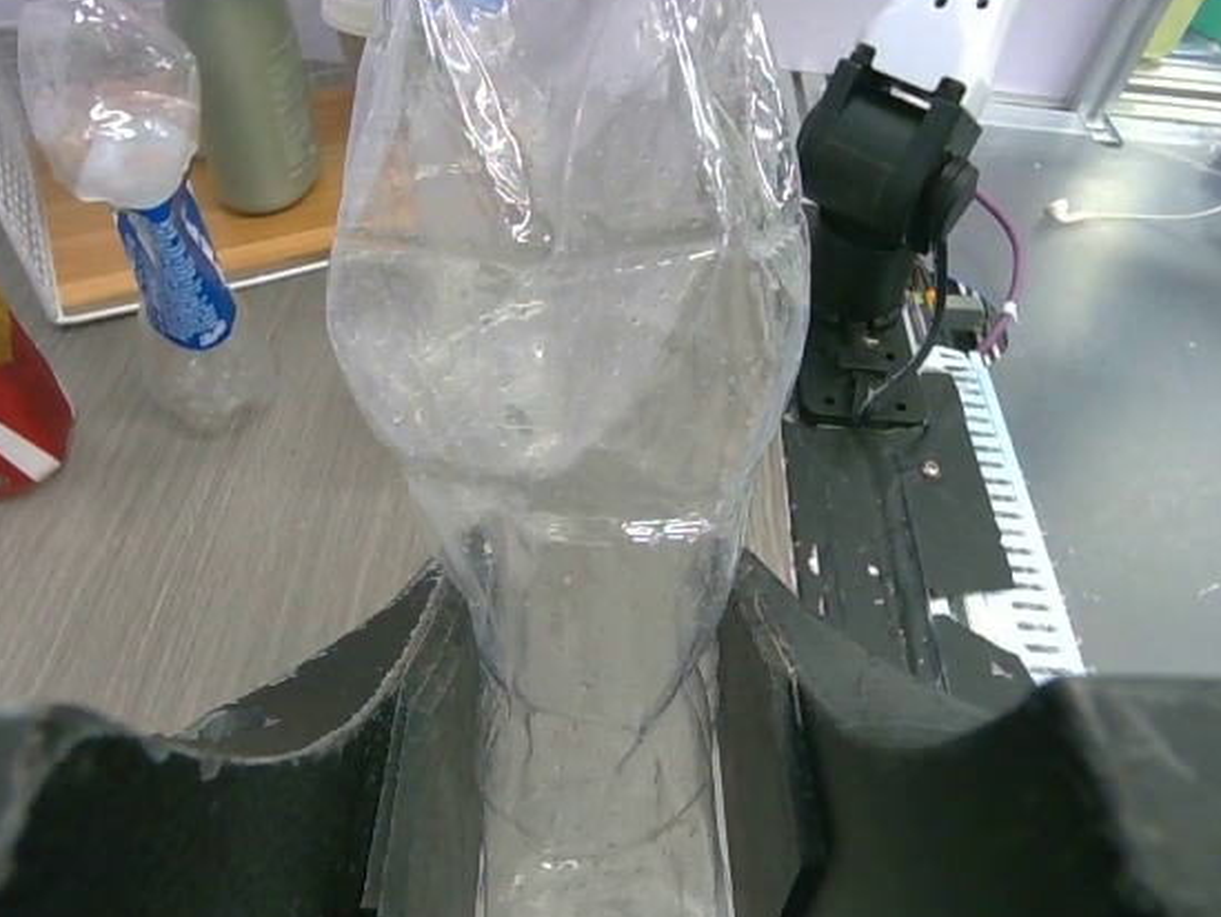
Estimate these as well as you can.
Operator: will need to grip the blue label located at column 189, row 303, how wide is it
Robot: Approx. 33 mm.
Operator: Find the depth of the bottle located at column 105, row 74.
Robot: Approx. 313 mm.
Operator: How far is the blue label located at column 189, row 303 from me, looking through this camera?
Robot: Approx. 368 mm.
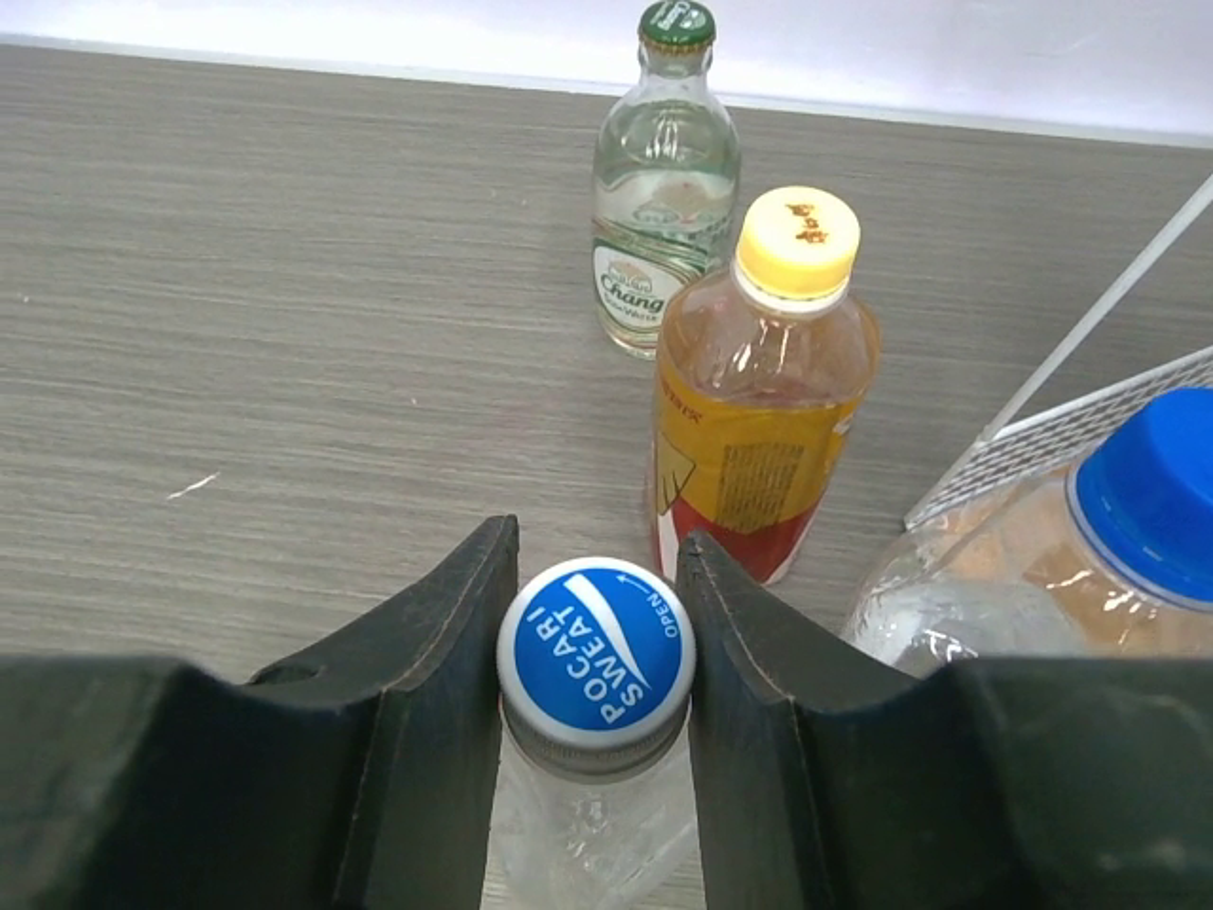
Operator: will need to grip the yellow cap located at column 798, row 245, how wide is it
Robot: Approx. 29 mm.
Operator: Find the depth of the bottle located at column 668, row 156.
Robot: Approx. 295 mm.
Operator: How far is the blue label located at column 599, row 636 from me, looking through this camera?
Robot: Approx. 108 mm.
